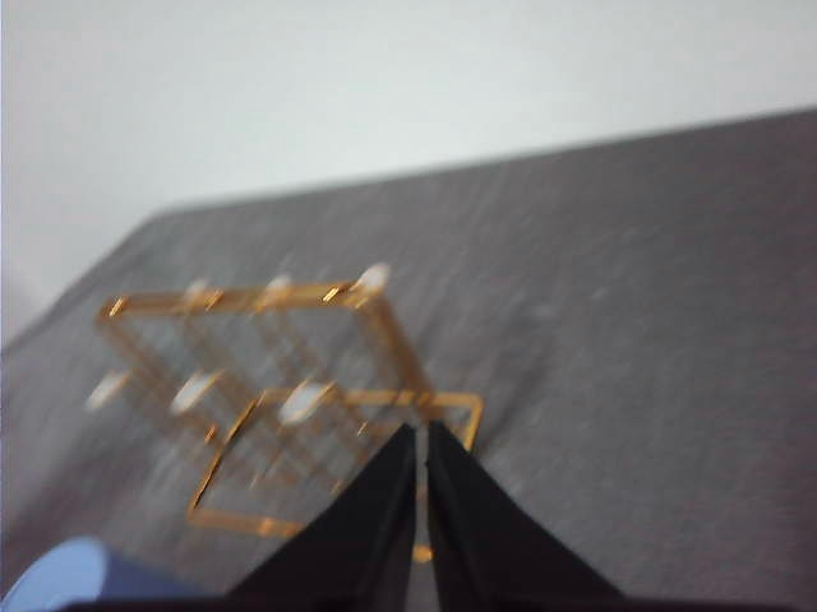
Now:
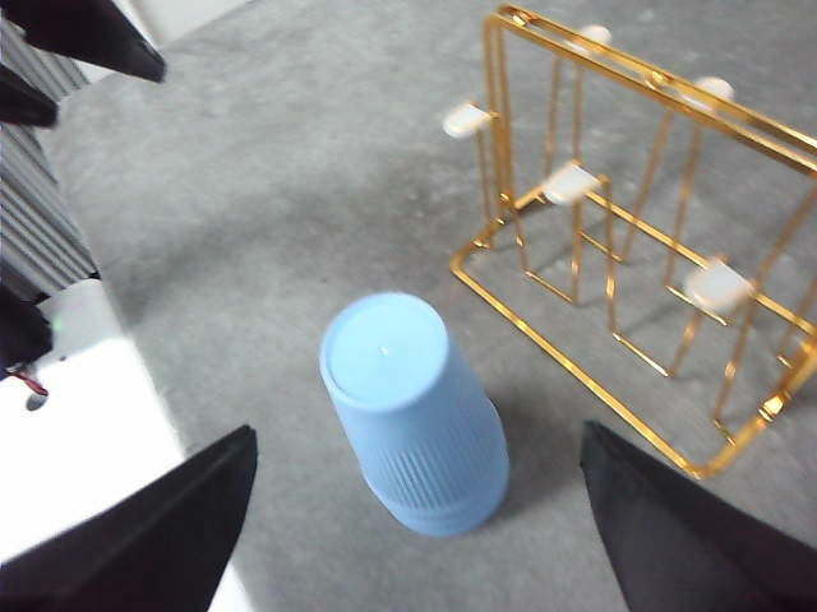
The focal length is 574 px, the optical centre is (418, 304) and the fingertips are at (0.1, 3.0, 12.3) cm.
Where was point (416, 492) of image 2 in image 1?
out of view
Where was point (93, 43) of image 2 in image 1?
out of view
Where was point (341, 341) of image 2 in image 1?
out of view
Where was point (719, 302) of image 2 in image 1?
[307, 410]
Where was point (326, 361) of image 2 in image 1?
out of view
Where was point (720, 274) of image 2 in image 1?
[305, 393]
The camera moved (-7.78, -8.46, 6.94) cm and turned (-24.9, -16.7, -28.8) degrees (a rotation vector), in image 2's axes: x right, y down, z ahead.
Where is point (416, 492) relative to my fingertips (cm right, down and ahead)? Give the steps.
Match in image 1: out of view, so can't triangulate
Depth ≈ 28.8 cm
Right of the camera = (x − centre x) × depth / focal length = (416 − 418) × 28.8 / 574 = -0.1 cm
Down from the camera = (y − centre y) × depth / focal length = (492 − 304) × 28.8 / 574 = 9.4 cm
Offset = (right, down, depth) − fingertips = (-0.1, 9.4, 28.8) − (0.1, 3.0, 12.3) = (-0.2, 6.4, 16.5) cm
Between the fingers? no
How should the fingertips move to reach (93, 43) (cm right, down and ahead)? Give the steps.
Match in image 1: out of view, so can't triangulate
Depth ≈ 26.8 cm
Right of the camera = (x − centre x) × depth / focal length = (93 − 418) × 26.8 / 574 = -15.2 cm
Down from the camera = (y − centre y) × depth / focal length = (43 − 304) × 26.8 / 574 = -12.2 cm
Offset = (right, down, depth) − fingertips = (-15.2, -12.2, 26.8) − (0.1, 3.0, 12.3) = (-15.3, -15.2, 14.5) cm
Between the fingers? no
